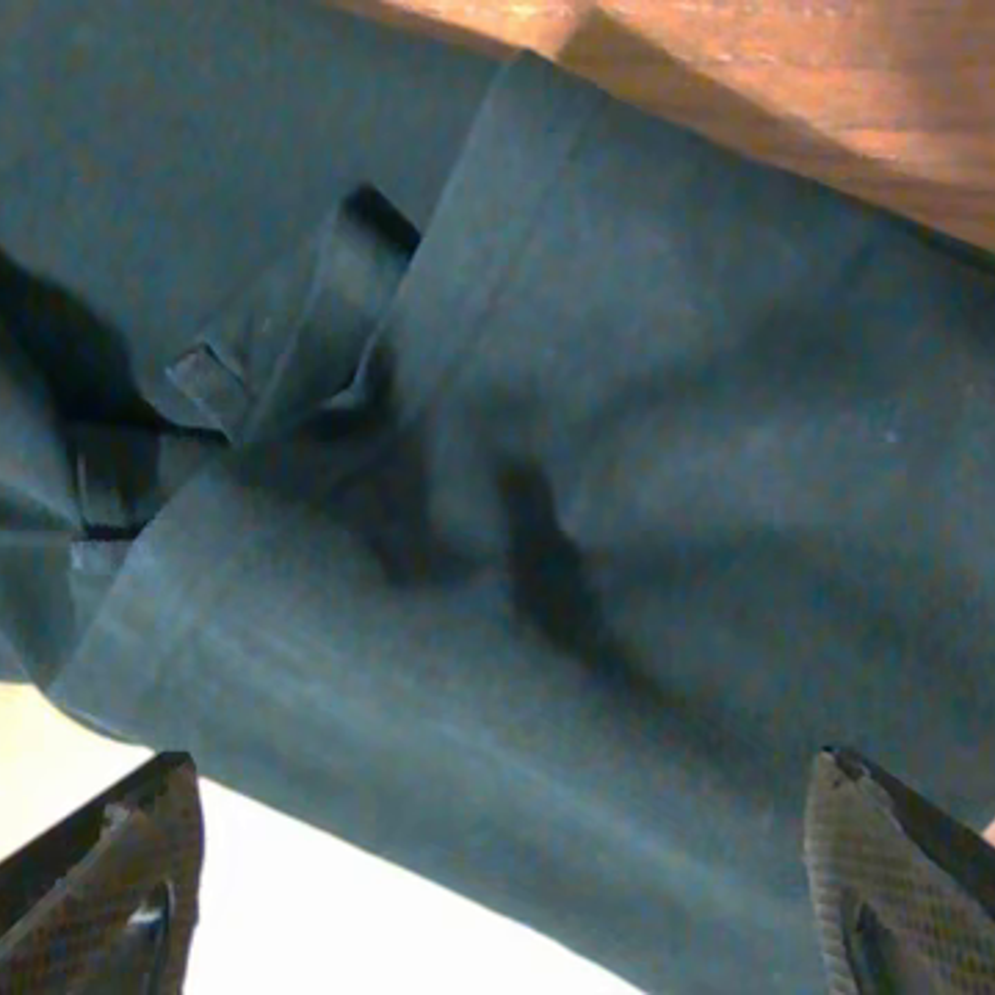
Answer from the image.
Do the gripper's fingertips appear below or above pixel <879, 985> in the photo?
above
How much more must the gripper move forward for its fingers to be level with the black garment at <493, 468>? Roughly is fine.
11cm
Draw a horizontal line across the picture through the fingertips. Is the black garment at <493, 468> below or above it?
above
